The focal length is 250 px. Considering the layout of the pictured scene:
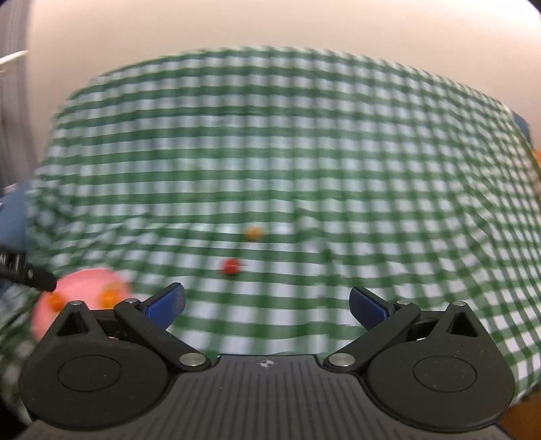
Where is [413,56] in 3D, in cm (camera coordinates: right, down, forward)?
(51.3, -60.1, 62.6)

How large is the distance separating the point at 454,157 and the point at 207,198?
0.698 m

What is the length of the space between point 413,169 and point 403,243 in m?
0.223

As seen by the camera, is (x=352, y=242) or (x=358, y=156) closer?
(x=352, y=242)

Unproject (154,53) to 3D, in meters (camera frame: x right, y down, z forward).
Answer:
(-0.378, -0.577, 0.633)

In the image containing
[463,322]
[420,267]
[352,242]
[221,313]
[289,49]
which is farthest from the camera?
[289,49]

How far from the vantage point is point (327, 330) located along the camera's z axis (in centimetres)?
33.6

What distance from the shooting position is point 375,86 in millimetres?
600

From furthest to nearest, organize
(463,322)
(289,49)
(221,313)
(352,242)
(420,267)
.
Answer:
(289,49)
(352,242)
(420,267)
(221,313)
(463,322)

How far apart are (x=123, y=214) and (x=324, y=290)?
1.706 ft

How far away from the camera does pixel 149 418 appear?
0.113 ft

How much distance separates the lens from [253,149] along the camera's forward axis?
24.41 inches

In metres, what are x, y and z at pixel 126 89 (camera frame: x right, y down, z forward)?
(-0.401, -0.391, 0.560)

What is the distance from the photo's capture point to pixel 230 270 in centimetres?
44.3

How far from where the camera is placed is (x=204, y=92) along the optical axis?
0.586 meters

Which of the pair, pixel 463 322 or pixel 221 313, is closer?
pixel 463 322

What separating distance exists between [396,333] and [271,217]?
20.10 inches

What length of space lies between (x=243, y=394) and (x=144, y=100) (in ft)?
2.399

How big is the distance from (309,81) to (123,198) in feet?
1.922

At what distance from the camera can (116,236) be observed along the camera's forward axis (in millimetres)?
519

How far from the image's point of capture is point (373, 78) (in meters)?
0.596

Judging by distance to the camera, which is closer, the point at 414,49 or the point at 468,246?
the point at 468,246

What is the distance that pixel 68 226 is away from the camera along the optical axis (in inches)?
19.93
